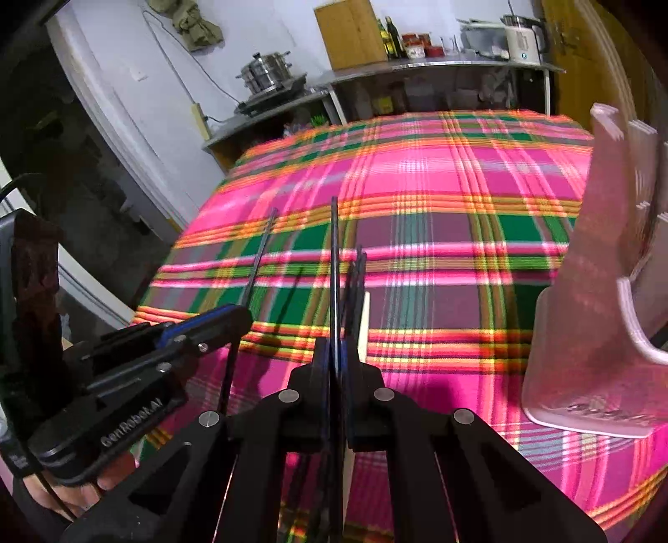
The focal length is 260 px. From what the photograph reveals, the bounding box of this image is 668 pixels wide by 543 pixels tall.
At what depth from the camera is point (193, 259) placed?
1.086 ft

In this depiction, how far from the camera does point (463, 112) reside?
341mm

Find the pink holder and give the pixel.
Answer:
[585,318]

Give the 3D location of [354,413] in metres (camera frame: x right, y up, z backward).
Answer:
(0.007, -0.042, -0.073)

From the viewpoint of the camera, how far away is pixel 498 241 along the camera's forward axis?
0.178 meters

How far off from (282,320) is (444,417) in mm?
163

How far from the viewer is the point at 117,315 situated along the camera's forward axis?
0.794m

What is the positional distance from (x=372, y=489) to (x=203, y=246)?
0.356 meters

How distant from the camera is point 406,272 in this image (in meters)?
0.194

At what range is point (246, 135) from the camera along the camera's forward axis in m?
1.222

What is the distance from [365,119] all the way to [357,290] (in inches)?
52.83

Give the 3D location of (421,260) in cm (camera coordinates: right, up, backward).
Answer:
(7.1, 1.6, -19.5)

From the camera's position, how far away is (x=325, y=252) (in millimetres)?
239

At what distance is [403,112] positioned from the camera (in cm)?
115.0

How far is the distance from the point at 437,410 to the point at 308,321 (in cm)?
11.8

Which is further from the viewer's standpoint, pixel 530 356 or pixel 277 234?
pixel 277 234

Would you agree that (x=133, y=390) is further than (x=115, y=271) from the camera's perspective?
No
